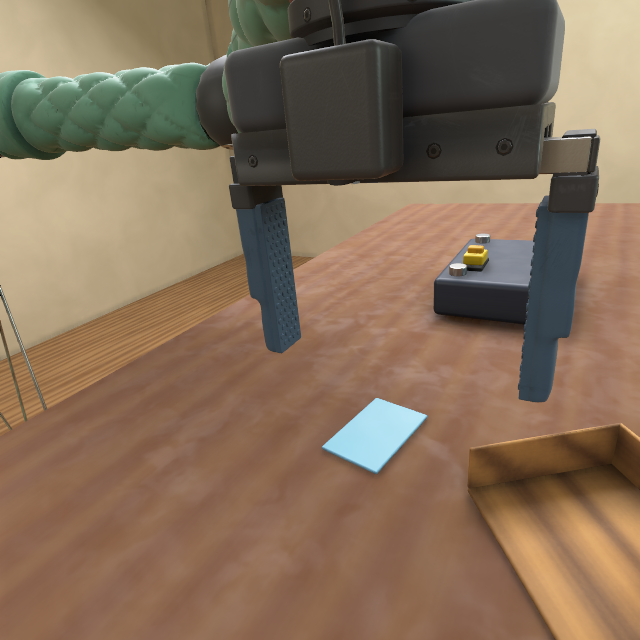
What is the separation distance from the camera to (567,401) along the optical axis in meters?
0.40

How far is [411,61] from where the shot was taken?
0.13m

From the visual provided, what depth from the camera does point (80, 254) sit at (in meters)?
2.68

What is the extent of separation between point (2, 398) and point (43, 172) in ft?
4.09

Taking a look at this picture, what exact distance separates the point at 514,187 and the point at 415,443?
2.81 metres

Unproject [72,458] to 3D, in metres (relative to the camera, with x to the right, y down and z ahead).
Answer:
(-0.215, 0.120, 0.385)

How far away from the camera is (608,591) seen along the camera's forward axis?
0.777 ft

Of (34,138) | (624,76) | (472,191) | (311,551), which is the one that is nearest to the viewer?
(311,551)

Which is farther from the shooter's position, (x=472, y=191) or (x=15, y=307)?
(x=472, y=191)

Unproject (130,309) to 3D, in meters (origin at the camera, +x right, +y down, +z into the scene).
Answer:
(-1.244, -0.069, 2.916)

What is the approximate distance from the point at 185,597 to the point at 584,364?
412mm

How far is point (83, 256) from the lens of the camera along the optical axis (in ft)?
8.84

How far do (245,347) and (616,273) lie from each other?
56.6 centimetres

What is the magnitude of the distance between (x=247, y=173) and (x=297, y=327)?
0.09 meters

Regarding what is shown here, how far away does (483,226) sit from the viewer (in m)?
1.02

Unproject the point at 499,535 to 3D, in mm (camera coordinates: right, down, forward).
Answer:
(111, 133, 274)

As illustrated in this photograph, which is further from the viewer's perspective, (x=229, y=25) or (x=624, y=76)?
(x=229, y=25)

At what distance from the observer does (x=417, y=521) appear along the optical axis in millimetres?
293

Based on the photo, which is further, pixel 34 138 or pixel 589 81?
pixel 589 81

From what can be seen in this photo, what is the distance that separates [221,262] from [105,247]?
3.570 feet

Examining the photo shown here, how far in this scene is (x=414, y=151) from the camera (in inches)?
5.61

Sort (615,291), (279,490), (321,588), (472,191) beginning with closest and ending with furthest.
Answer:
1. (321,588)
2. (279,490)
3. (615,291)
4. (472,191)

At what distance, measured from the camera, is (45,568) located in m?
0.29
